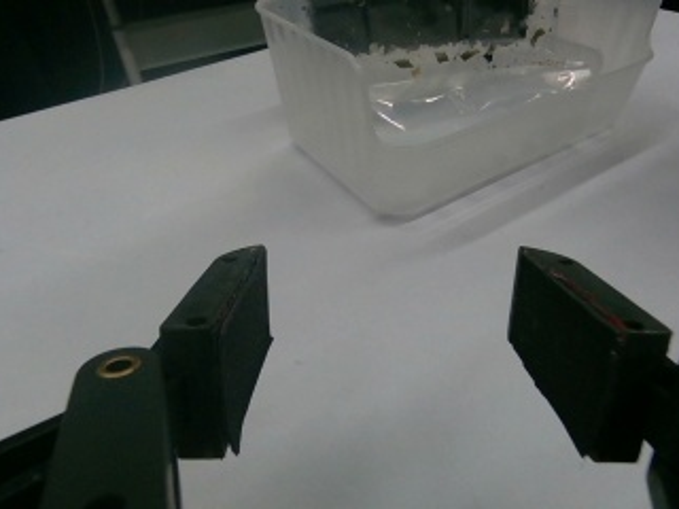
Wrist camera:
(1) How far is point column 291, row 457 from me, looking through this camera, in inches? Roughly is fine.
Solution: Estimated at 7 inches.
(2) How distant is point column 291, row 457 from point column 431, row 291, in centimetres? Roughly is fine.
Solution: Best guess: 10 centimetres.
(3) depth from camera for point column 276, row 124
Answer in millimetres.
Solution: The camera is 350 millimetres from point column 276, row 124.
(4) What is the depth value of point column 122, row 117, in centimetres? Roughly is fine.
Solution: 37 centimetres or so.
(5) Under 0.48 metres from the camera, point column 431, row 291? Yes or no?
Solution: yes
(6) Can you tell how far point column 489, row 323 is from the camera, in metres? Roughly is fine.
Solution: Maybe 0.21 metres.
